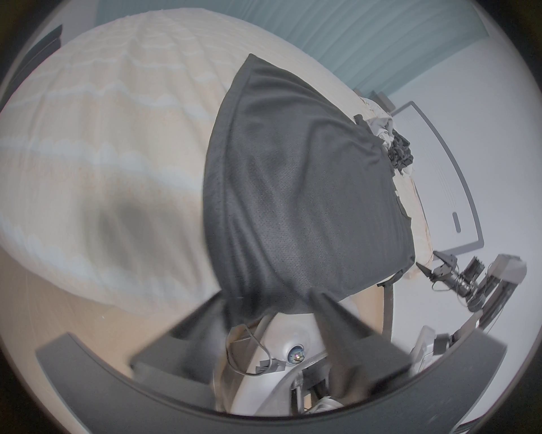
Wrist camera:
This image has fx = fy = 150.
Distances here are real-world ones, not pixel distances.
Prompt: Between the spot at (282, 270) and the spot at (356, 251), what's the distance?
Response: 0.120 m.

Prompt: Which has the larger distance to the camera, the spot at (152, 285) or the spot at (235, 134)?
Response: The spot at (235, 134).

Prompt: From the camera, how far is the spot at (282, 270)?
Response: 0.109 m.

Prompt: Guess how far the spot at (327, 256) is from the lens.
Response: 0.139 m.

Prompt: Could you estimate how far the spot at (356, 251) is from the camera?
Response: 0.173 m.

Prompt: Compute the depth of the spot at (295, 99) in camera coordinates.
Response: 0.215 m.

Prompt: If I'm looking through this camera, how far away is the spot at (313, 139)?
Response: 0.193 m.

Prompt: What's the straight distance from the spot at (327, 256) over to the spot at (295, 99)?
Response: 0.261 m.

